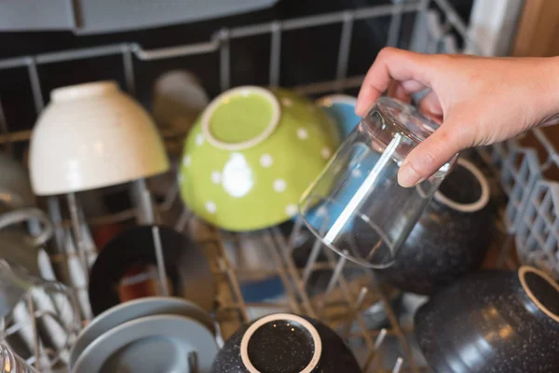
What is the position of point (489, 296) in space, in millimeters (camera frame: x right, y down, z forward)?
(194, 101, 602)

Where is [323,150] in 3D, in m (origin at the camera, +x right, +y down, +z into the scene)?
(0.05, -0.04, 0.77)

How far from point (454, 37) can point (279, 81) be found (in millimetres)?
291

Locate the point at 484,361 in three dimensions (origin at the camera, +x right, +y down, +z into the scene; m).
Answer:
(0.18, 0.15, 0.57)

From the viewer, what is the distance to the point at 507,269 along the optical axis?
64 cm

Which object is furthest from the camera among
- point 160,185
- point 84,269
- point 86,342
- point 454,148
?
point 160,185

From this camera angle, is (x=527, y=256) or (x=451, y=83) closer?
(x=451, y=83)

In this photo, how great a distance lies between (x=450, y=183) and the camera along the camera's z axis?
0.70m

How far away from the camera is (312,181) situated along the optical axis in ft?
2.48

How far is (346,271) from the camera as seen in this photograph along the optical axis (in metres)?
0.81

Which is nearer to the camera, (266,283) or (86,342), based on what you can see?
(86,342)

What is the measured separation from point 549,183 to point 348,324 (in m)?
0.26

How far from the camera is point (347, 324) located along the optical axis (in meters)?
0.72

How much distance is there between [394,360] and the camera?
0.71 meters

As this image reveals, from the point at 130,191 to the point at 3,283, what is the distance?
11.0 inches

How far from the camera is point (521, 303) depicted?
0.58 meters

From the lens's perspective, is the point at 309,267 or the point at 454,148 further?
the point at 309,267

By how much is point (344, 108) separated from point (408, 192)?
9.3 inches

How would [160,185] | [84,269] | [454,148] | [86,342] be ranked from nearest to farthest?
[454,148], [86,342], [84,269], [160,185]

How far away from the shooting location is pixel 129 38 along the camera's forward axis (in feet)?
3.13

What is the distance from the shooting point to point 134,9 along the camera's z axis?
0.80m

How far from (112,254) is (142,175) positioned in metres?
0.09

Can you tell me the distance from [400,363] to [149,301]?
243 mm
